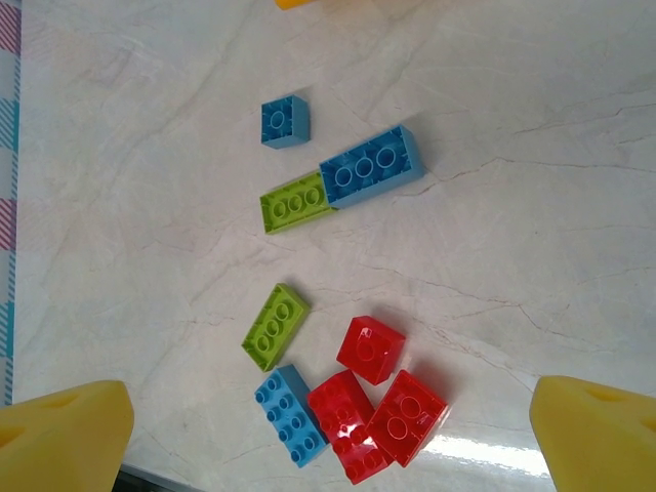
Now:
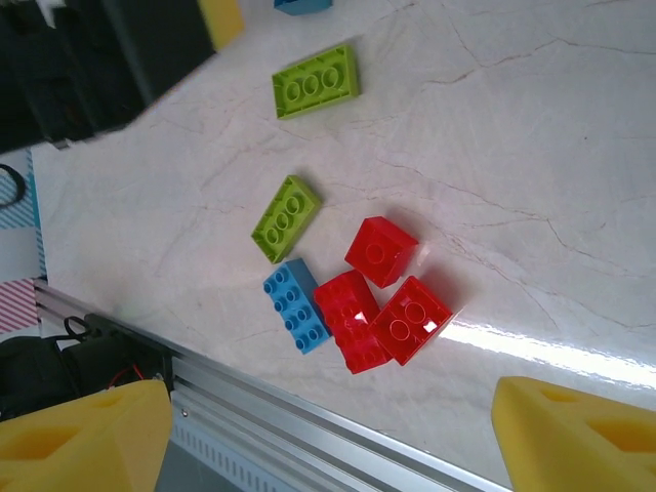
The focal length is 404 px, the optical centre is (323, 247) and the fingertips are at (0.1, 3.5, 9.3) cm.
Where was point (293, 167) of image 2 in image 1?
[281, 276]
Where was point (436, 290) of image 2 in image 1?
[428, 382]
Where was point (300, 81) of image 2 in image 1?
[286, 200]
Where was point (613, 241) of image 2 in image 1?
[580, 320]
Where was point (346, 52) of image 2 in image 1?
[325, 175]
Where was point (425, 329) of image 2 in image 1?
[423, 424]
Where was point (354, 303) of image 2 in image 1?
[348, 405]
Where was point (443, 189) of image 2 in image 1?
[421, 285]
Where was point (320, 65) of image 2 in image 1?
[302, 186]
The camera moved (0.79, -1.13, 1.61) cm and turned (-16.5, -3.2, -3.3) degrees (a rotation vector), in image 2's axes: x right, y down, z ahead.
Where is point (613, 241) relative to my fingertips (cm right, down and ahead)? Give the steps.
Match in image 1: (580, 320)
Lens distortion: small
Corrected for the turn = (580, 320) rotated by (16.5, 3.2, 3.3) degrees = (607, 219)
Disparity in y = 219 - 241 = -22 px
Pixels from centre = 219 - 247 = -28 px
Depth = (focal length * move down - pixels from centre * move ahead) / disparity = (404 * (-1.13) - (-28) * 1.61) / (-22) = (-456.52 - (-45.08)) / (-22) = -411.44 / (-22) = 18.7 cm
Right of the camera ≈ 13.6 cm
Down from the camera ≈ -0.3 cm
Offset = (right, down, depth) - fingertips = (13.6, -0.3, 18.7) - (0.1, 3.5, 9.3) = (13.5, -3.8, 9.4) cm
Between the fingers? no
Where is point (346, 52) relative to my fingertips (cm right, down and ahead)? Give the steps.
Match in image 1: (325, 175)
Lens distortion: small
Corrected for the turn = (325, 175) rotated by (16.5, 3.2, 3.3) degrees = (357, 45)
Disparity in x = 357 - 346 = 11 px
Pixels from centre = 357 - 323 = 34 px
Depth = (focal length * move right - pixels from centre * move ahead) / disparity = (404 * 0.79 - 34 * 1.61) / 11 = (319.16 - 54.74) / 11 = 264.42 / 11 = 24.0 cm
Right of the camera = (x - centre x) * depth / focal length = (346 - 323) * 24.0 / 404 = 1.4 cm
Down from the camera = (y - centre y) * depth / focal length = (52 - 247) * 24.0 / 404 = -11.6 cm
Offset = (right, down, depth) - fingertips = (1.4, -11.6, 24.0) - (0.1, 3.5, 9.3) = (1.3, -15.1, 14.7) cm
Between the fingers? no
